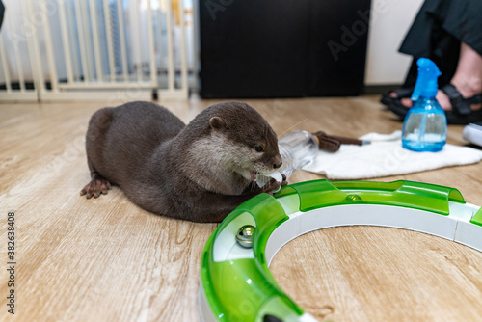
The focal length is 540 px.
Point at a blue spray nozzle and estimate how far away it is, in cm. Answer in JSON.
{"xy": [426, 79], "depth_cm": 117.7}
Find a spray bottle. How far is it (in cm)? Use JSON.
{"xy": [425, 113], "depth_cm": 119.2}
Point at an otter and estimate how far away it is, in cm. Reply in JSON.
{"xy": [180, 157], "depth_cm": 86.4}
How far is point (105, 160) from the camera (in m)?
0.985
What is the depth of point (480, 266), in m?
0.779
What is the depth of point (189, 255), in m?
0.798
